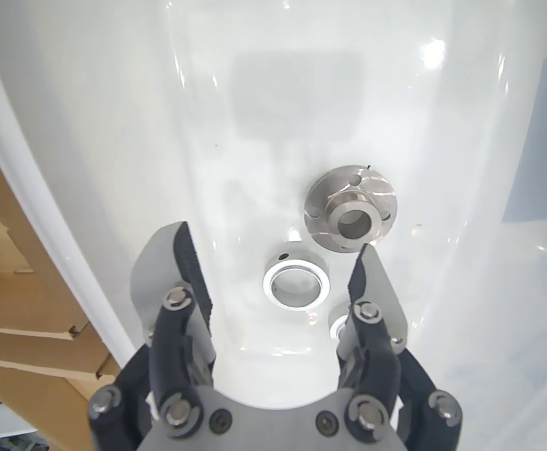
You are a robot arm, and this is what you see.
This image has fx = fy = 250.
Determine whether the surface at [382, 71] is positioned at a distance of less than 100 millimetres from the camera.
No.

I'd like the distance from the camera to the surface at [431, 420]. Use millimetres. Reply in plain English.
As far as I can tell, the surface at [431, 420] is 60 millimetres from the camera.

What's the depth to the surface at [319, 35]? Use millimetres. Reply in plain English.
The distance from the camera to the surface at [319, 35] is 128 millimetres.

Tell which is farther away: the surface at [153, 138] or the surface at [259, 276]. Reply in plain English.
Looking at the surface at [153, 138] and the surface at [259, 276], the one further back is the surface at [259, 276].

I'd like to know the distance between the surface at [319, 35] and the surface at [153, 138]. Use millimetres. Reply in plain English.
The distance separating the surface at [319, 35] and the surface at [153, 138] is roughly 110 millimetres.

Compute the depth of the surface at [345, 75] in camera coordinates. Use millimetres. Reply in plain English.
The surface at [345, 75] sits 133 millimetres from the camera.

